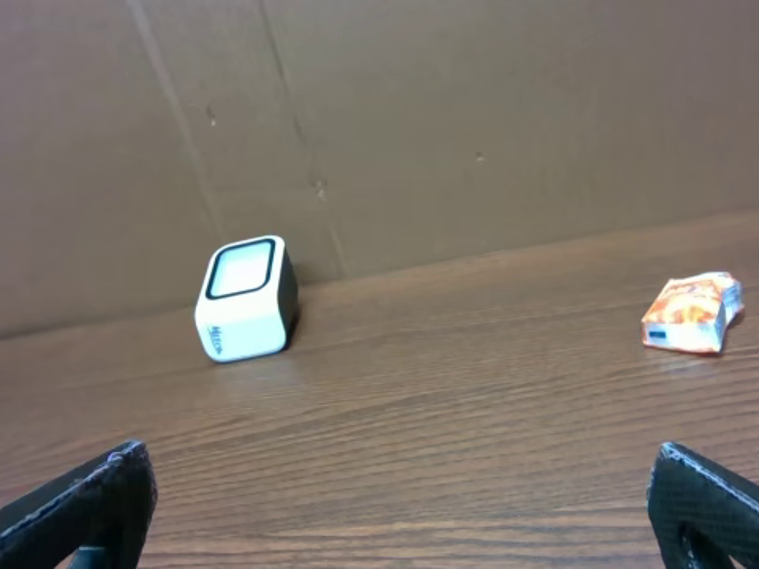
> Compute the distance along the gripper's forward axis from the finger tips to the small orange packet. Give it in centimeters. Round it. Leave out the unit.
26
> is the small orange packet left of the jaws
no
